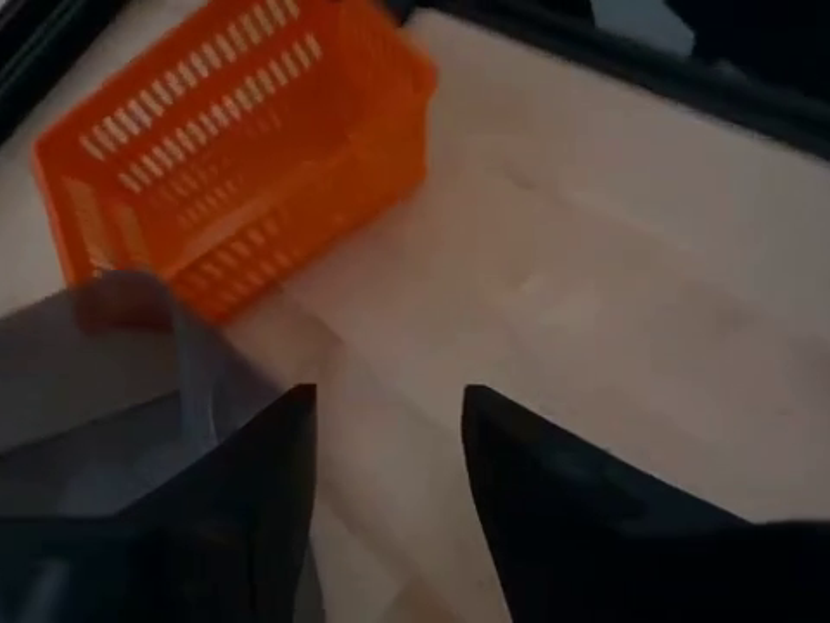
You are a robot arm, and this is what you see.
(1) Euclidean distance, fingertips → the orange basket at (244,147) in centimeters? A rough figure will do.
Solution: ~20 centimeters
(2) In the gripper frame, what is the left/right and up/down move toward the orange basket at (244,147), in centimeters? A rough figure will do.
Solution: 6 centimeters left; 4 centimeters up
